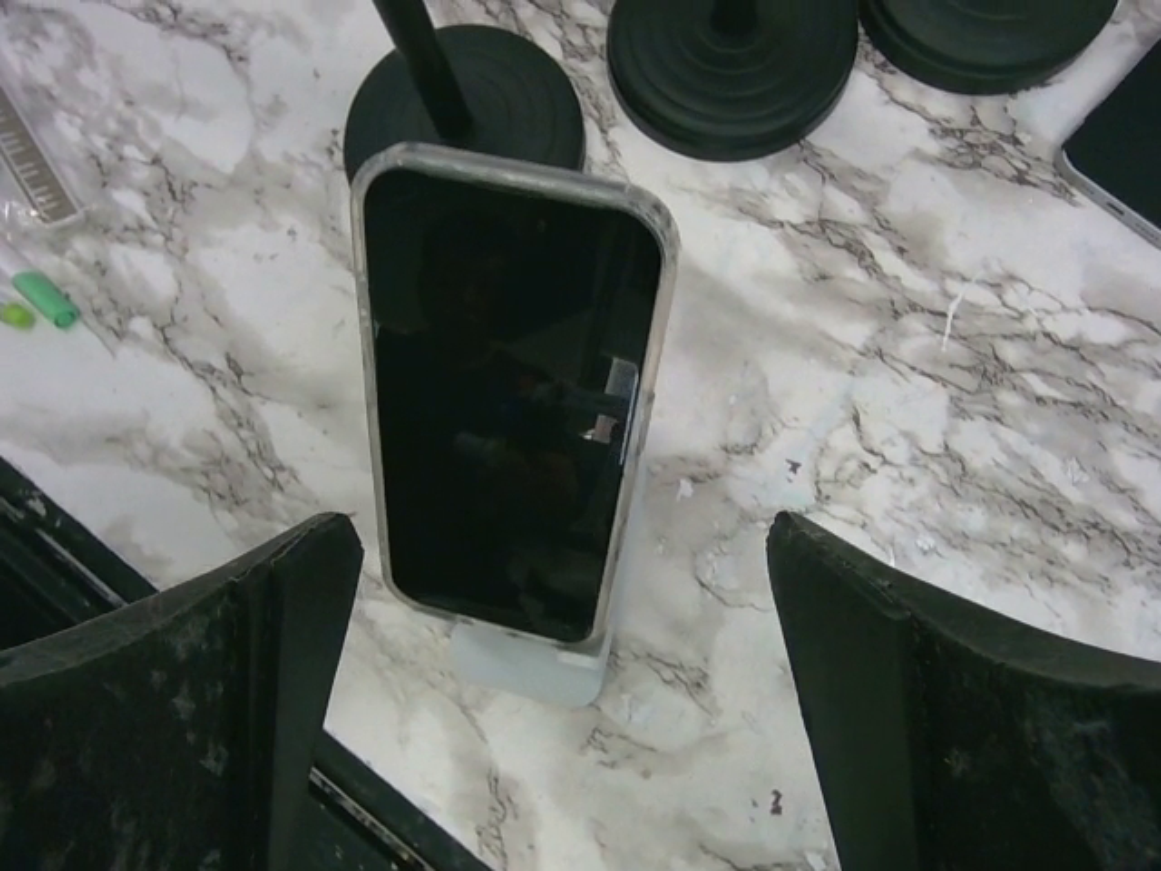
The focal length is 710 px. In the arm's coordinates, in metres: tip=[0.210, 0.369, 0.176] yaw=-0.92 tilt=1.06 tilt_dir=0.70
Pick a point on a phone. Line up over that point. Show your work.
Phone: pixel (517, 280)
Spot straight below the gripper: (584, 544)
Offset right in the image ≈ -0.009 m
Offset up in the image ≈ 0.057 m
Image right, in the arm's axes = (cos(yaw), sin(yaw)) = (cos(-0.92), sin(-0.92)) = (0.606, -0.796)
Image up, in the arm's axes = (-sin(yaw), cos(yaw)) = (0.796, 0.606)
Move = offset right × image right + offset up × image up = -0.009 × (0.606, -0.796) + 0.057 × (0.796, 0.606) = (0.040, 0.042) m
Target = tip + move = (0.210, 0.369) + (0.040, 0.042) = (0.250, 0.411) m
Length of the move = √(0.040² + 0.042²) = 0.058 m
Lined up before the move (within 0.02 m)? 0.058 ≥ 0.02, so no
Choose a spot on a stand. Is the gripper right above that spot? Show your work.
Stand: pixel (722, 80)
Spot straight below the gripper: (584, 544)
Offset right in the image ≈ 0.056 m
Offset up in the image ≈ 0.202 m
Image right, in the arm's axes = (cos(yaw), sin(yaw)) = (cos(-0.92), sin(-0.92)) = (0.606, -0.796)
Image up, in the arm's axes = (-sin(yaw), cos(yaw)) = (0.796, 0.606)
Move = offset right × image right + offset up × image up = 0.056 × (0.606, -0.796) + 0.202 × (0.796, 0.606) = (0.195, 0.078) m
Target = tip + move = (0.210, 0.369) + (0.195, 0.078) = (0.405, 0.447) m
Length of the move = √(0.195² + 0.078²) = 0.210 m
Lined up (within 0.02 m)? 0.210 ≥ 0.02, so no
